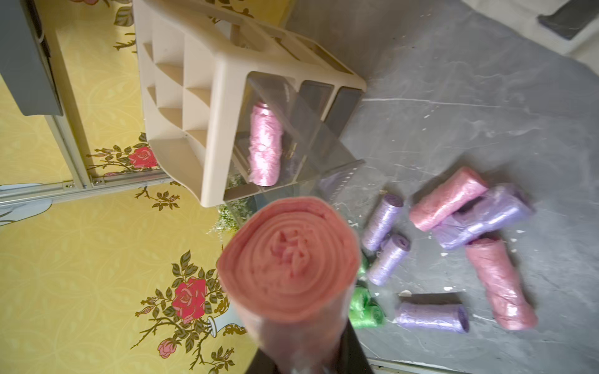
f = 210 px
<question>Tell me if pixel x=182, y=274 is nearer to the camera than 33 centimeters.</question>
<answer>nope</answer>
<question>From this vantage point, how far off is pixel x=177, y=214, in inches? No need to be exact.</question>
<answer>31 inches</answer>
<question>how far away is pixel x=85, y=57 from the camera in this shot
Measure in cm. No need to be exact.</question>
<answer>39 centimeters</answer>
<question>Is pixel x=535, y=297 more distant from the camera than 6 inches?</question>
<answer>yep</answer>
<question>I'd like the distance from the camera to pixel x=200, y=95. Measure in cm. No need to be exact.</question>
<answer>23 centimeters</answer>
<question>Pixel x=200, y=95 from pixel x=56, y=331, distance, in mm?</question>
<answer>757 millimeters</answer>
